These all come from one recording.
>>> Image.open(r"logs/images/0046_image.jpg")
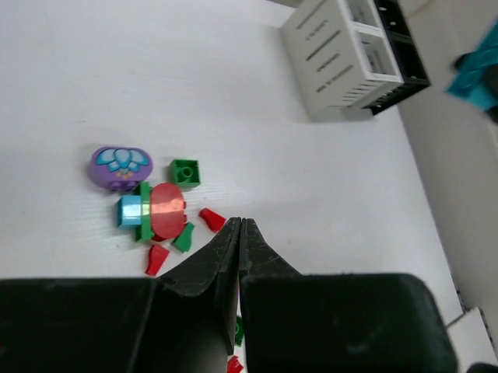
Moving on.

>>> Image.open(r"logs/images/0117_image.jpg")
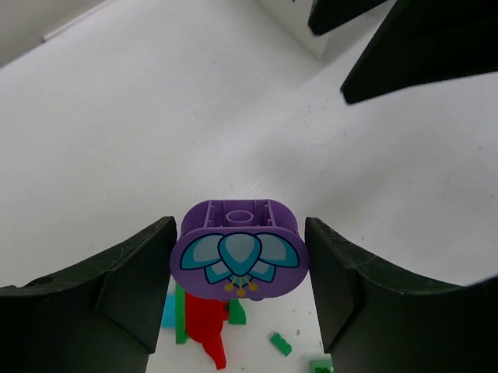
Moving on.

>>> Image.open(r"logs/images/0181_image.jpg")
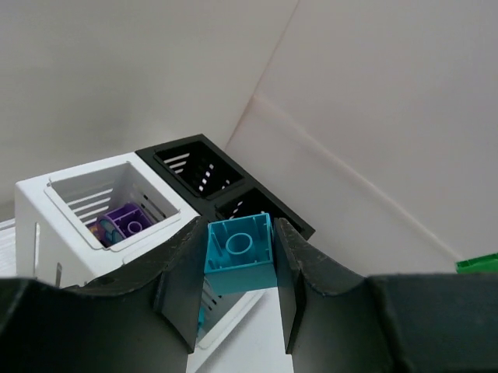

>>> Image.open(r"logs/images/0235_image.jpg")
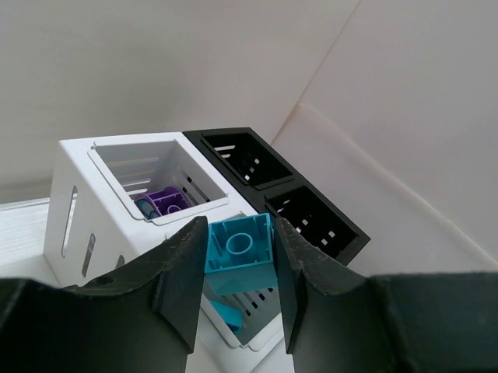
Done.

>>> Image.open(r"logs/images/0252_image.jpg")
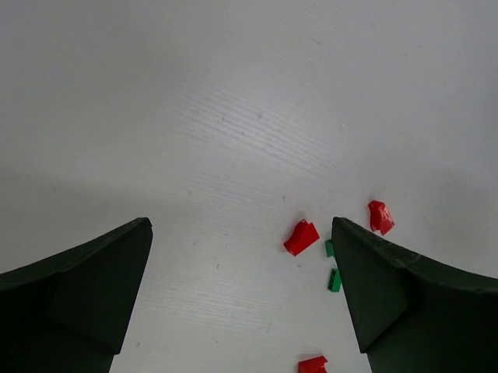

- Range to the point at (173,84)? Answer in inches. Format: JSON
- {"answer_in": 9.4}
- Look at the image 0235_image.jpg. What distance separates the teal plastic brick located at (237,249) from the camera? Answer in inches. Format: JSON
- {"answer_in": 5.9}
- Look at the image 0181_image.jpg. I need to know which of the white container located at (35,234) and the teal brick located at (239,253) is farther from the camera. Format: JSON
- {"answer": "white container"}
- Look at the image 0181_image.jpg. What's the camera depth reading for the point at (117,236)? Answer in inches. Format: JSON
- {"answer_in": 11.0}
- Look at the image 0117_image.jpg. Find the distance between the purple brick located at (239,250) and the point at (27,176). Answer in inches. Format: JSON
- {"answer_in": 14.0}
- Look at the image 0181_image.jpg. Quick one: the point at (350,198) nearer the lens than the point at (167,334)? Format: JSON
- {"answer": false}
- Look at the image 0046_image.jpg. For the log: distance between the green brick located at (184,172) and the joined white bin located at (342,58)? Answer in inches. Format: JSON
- {"answer_in": 12.3}
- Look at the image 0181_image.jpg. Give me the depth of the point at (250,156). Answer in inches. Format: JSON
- {"answer_in": 23.8}
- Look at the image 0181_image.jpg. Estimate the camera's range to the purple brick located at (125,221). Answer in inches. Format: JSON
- {"answer_in": 11.3}
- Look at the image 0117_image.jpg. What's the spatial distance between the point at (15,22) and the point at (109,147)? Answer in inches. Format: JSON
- {"answer_in": 8.5}
